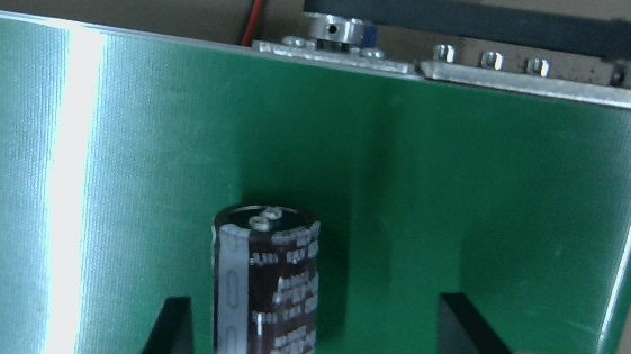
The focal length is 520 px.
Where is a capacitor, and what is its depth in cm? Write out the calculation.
Pixel: (267, 298)
Edges: (214, 298), (317, 298)
Apparent size = 317 - 214 = 103 px
True size ≈ 2.9 cm
Distance from the camera = focal length * true size / apparent size = 520 * 2.9 / 103 = 14.6 cm
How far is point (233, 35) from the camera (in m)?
0.23
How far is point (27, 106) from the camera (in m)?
0.17
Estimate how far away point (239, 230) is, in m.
0.14
